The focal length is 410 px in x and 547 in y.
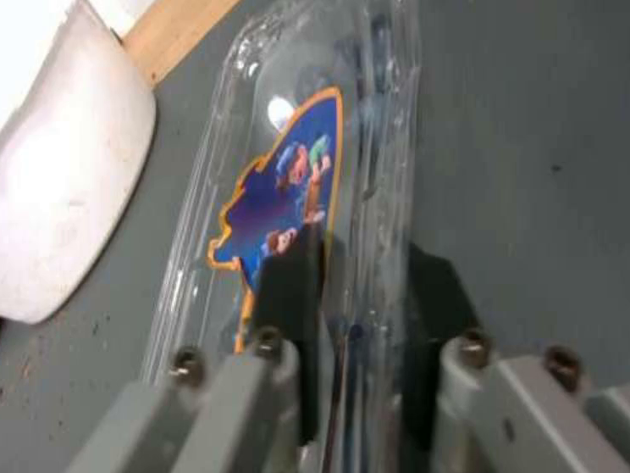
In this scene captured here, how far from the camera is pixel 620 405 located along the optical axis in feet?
0.214

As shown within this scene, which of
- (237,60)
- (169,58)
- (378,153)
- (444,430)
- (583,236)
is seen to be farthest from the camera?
(169,58)

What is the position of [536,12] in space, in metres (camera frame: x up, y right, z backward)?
(0.061, 0.080, -0.147)

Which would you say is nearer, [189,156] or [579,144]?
[579,144]

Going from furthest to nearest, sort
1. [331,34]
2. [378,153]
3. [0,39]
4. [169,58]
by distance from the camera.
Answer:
[0,39] → [169,58] → [331,34] → [378,153]

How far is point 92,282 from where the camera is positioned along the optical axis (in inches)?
11.44

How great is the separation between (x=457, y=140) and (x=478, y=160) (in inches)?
0.45

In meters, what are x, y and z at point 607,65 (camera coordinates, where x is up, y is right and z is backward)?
(0.039, 0.088, -0.122)

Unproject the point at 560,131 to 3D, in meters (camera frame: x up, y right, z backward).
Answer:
(0.024, 0.074, -0.123)

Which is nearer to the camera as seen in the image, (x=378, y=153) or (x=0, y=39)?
(x=378, y=153)

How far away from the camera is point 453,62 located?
162 mm

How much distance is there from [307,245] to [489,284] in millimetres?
53

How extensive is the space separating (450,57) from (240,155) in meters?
0.108

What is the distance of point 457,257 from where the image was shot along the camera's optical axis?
128 mm

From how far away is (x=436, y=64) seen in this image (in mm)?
167

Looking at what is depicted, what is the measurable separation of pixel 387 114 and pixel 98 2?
550 millimetres

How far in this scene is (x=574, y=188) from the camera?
11.4cm

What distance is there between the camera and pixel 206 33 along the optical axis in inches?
14.01

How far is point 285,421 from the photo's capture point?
83mm

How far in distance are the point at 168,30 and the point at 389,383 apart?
0.429 meters

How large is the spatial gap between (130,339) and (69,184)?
0.100 metres

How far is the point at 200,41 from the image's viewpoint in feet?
1.171

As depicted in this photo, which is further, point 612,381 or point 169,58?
point 169,58
